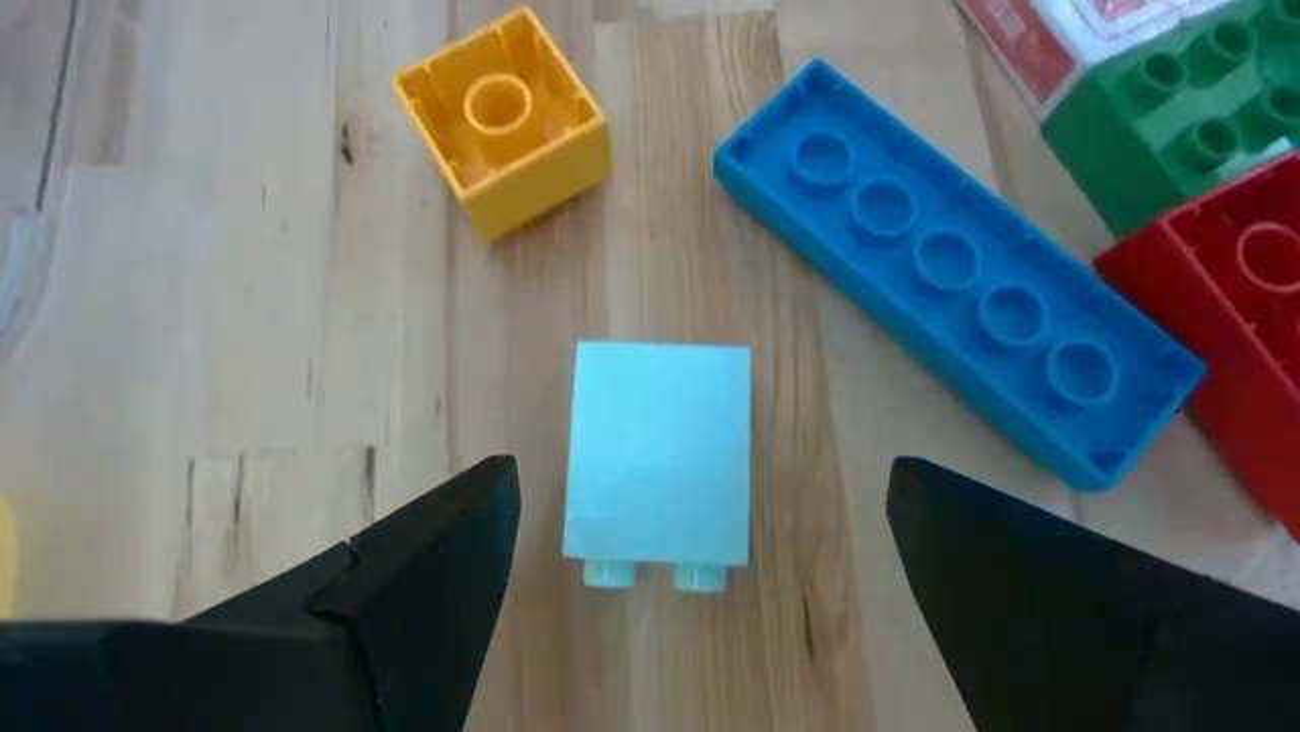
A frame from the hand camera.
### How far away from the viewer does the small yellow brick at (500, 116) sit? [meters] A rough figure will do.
0.13 meters

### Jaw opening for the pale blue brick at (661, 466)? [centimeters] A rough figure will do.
3 centimeters

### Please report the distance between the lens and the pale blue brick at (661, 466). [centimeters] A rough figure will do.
12 centimeters

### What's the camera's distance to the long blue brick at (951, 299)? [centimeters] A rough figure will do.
13 centimeters

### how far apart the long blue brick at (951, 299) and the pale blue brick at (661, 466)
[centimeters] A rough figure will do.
7 centimeters

